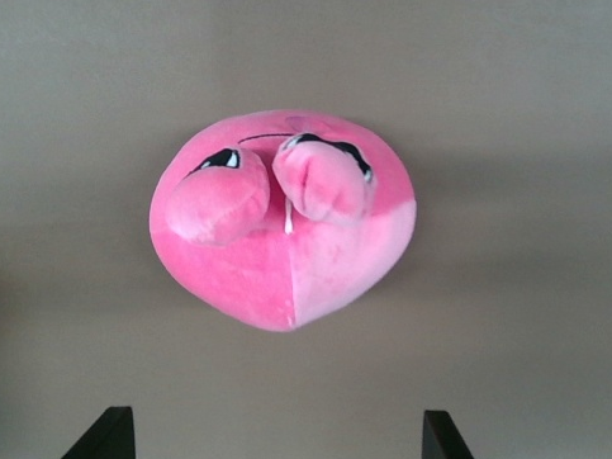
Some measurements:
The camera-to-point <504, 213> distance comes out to 42.4 cm.
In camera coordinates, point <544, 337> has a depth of 45.8 cm.
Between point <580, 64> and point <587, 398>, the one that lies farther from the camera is point <587, 398>.
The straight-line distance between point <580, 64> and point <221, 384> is 42.2 cm.
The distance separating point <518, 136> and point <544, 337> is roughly 19.5 cm.
